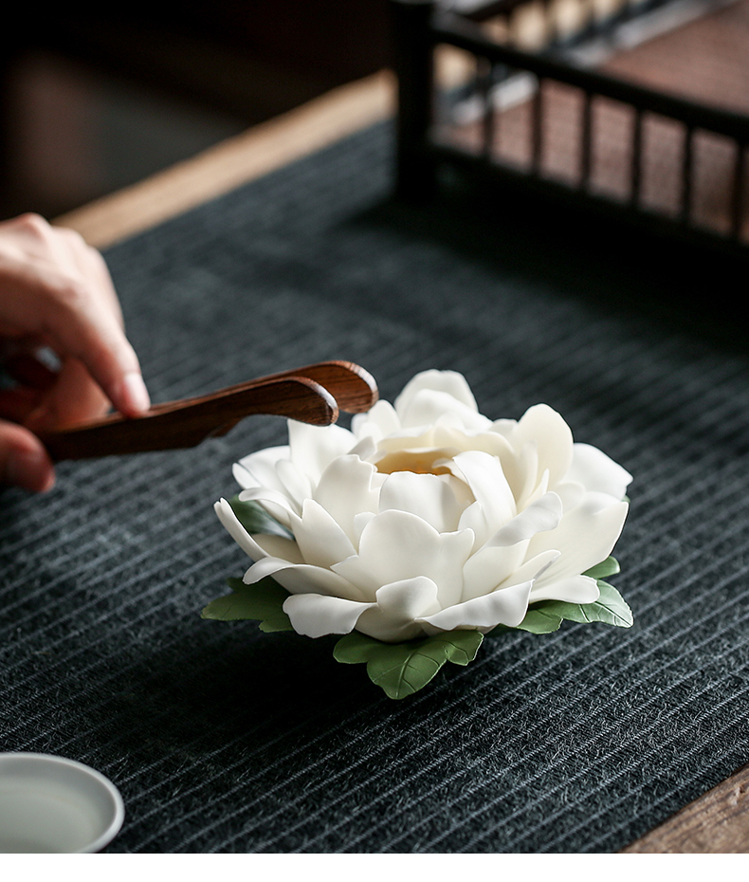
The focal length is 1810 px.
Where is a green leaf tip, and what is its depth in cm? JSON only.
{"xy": [407, 657], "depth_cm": 44.6}
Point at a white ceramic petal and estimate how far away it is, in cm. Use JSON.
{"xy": [408, 555], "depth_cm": 43.3}
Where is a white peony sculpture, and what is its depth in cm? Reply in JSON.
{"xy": [427, 530], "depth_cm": 42.9}
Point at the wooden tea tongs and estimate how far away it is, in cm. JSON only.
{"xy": [221, 413], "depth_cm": 49.0}
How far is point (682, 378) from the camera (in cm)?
63.7
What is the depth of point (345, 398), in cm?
47.3
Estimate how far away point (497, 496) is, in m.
0.442
